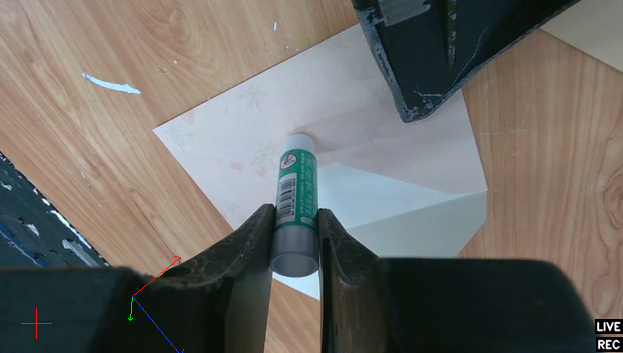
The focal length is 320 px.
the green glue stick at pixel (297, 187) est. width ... 18 millimeters.
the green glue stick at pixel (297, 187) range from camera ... 141 millimeters.
